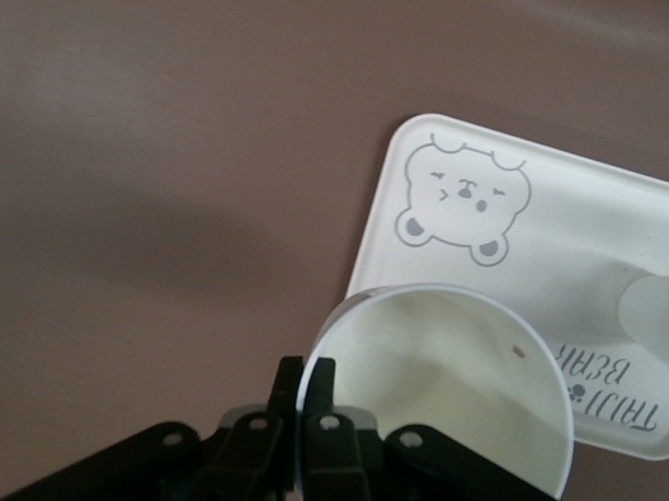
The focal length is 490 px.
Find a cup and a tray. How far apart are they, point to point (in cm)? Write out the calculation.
Cup: pixel (438, 357), depth ≈ 19.8 cm
Tray: pixel (549, 230), depth ≈ 39.2 cm
Difference across the image ≈ 13.7 cm
Depth difference = 39.2 − 19.8 = 19.4 cm
Distance = √(difference across the image² + depth difference²) = √(13.7² + 19.4²) = 23.7 cm
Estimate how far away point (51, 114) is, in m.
0.377
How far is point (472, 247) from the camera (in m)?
0.391
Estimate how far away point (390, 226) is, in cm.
38.8
